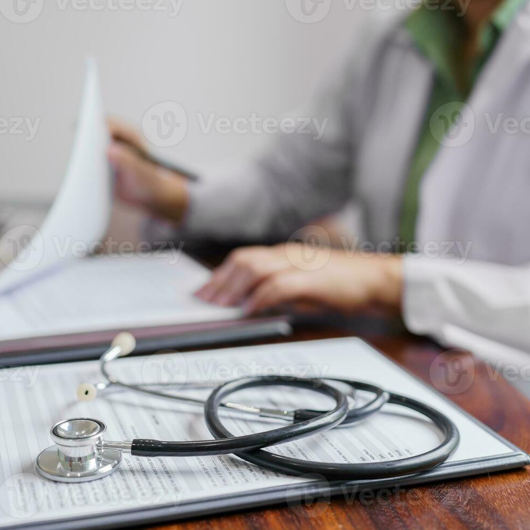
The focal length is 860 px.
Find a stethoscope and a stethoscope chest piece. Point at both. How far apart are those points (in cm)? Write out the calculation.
Stethoscope: pixel (105, 456), depth ≈ 45.8 cm
Stethoscope chest piece: pixel (78, 452), depth ≈ 44.2 cm
Offset in the image plane ≈ 1.3 cm
Depth offset = 45.8 − 44.2 = 1.6 cm
Total distance = √(offset in the image plane² + depth offset²) = √(1.3² + 1.6²) = 2.1 cm
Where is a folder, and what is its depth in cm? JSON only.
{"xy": [49, 315], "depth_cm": 68.3}
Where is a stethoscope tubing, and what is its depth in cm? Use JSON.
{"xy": [359, 466], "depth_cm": 44.4}
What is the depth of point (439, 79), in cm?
102.0
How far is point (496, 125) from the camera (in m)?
0.919
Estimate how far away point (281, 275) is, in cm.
72.3
